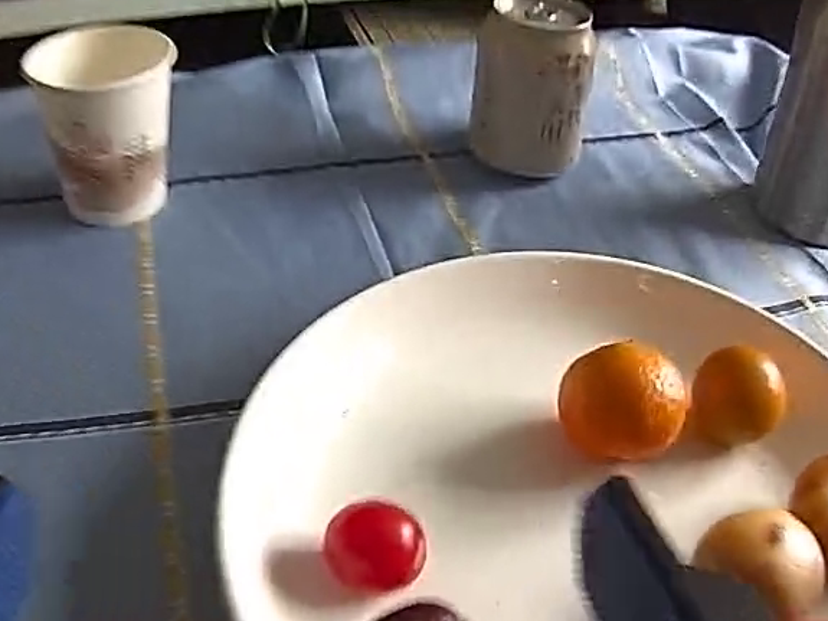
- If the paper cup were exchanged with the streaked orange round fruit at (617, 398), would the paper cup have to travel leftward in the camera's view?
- no
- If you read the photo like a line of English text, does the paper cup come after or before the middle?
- before
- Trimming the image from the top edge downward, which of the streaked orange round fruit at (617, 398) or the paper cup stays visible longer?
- the streaked orange round fruit
